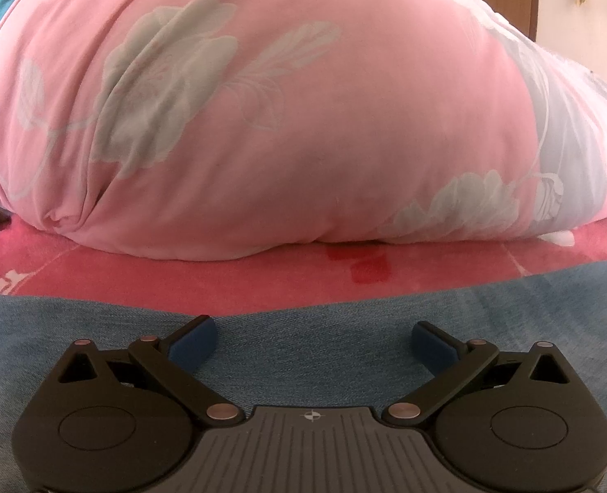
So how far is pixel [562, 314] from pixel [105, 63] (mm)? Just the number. 326
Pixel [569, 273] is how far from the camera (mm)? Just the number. 179
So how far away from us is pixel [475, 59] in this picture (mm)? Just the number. 153
